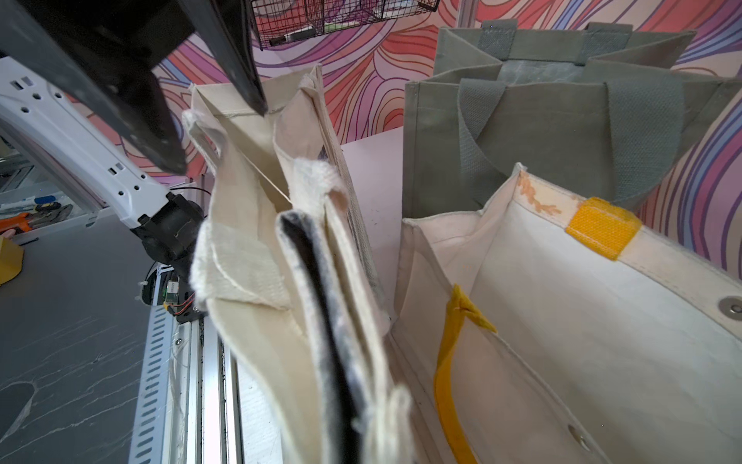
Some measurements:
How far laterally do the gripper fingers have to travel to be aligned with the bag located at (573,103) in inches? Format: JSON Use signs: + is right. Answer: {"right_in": 7.6}
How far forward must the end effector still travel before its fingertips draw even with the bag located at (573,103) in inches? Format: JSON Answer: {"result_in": 7.8}
